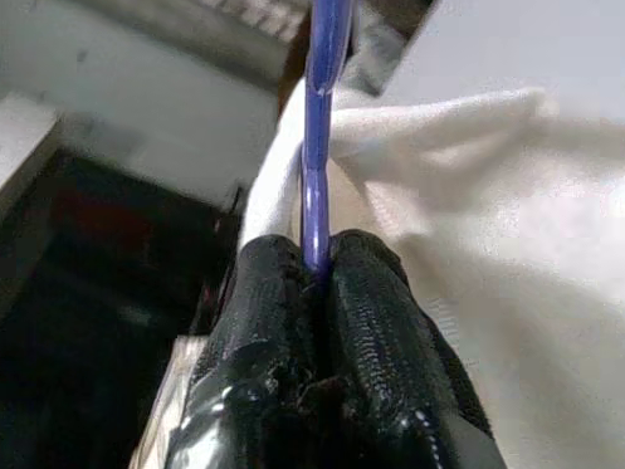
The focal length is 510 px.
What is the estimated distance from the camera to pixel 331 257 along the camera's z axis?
0.287 ft

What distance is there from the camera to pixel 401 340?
64 mm

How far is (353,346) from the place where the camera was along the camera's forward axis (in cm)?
6.5

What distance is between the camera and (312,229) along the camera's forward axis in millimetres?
90

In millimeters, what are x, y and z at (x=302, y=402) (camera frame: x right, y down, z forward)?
(-1, 20, 60)

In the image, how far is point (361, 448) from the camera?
0.195 ft

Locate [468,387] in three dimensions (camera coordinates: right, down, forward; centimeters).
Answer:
(1.9, 1.9, 6.4)

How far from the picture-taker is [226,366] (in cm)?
6.0

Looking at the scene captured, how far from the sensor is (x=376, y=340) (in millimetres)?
65

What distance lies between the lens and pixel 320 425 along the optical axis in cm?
6.2

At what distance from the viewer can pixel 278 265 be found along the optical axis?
81 mm
